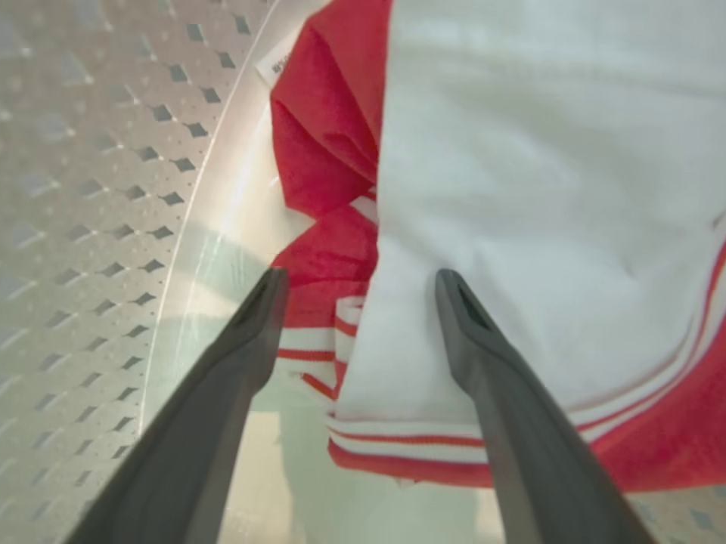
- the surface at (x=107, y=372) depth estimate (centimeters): 10.8
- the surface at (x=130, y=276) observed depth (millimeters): 104
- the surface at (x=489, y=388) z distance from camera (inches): 2.9
